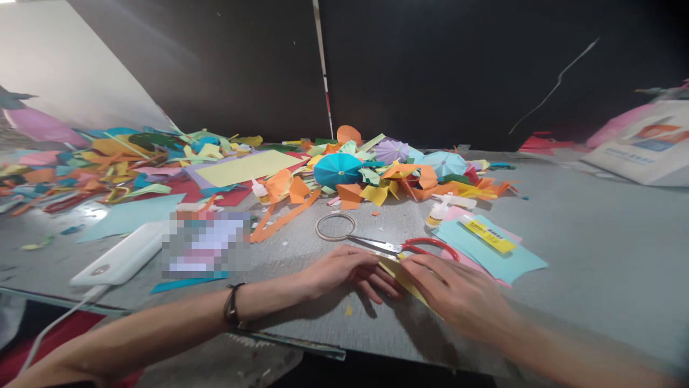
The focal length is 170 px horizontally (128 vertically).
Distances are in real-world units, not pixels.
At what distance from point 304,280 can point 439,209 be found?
0.282 metres

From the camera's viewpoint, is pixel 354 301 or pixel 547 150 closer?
pixel 354 301

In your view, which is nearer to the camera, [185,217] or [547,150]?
[185,217]

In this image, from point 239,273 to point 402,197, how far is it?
0.408 meters

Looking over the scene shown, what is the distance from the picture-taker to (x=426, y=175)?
437 millimetres

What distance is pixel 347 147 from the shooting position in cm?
53.4

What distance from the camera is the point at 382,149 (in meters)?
0.562

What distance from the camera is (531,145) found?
808mm

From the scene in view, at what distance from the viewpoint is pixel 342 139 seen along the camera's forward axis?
71.3 cm

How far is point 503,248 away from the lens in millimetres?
324

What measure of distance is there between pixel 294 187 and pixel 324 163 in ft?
0.363

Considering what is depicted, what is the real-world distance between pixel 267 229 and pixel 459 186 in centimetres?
49.1

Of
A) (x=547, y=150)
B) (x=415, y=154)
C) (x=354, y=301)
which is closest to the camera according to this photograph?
(x=354, y=301)

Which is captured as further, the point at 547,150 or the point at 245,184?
the point at 547,150

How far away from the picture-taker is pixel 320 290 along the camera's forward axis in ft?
0.727

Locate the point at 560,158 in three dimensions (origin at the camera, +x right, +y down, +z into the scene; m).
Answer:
(0.837, -0.177, 0.702)

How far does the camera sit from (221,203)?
18.15 inches

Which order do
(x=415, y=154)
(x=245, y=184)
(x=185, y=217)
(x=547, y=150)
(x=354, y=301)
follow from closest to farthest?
(x=354, y=301)
(x=185, y=217)
(x=245, y=184)
(x=415, y=154)
(x=547, y=150)

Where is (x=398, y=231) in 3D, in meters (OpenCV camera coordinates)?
(0.096, 0.113, 0.370)

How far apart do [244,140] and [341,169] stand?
64.3 centimetres

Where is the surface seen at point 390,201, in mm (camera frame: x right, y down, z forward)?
(101, 33, 461)

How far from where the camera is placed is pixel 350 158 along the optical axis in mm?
469

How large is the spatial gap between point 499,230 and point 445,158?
296 mm
